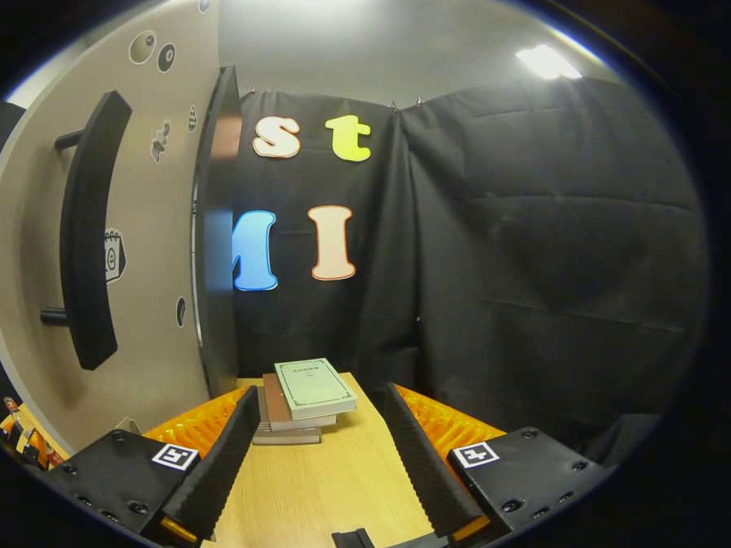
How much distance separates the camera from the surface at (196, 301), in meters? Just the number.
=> 0.323
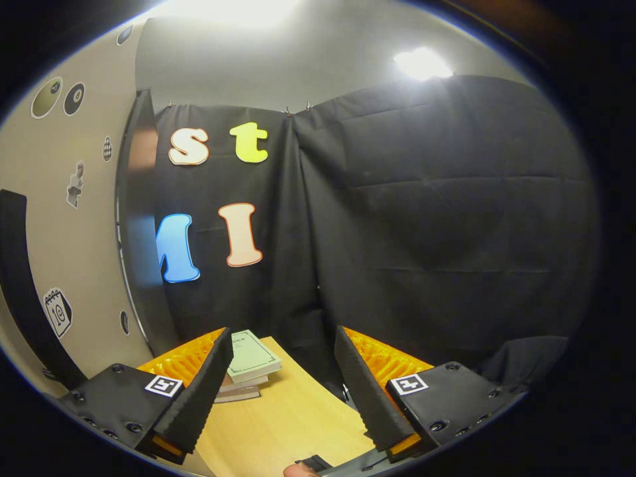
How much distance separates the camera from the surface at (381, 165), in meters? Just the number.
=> 0.745
